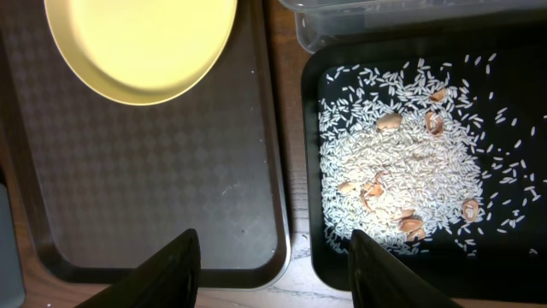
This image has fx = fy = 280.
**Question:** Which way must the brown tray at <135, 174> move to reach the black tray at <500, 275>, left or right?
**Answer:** Right

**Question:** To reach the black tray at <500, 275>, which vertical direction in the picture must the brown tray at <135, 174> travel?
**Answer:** Down

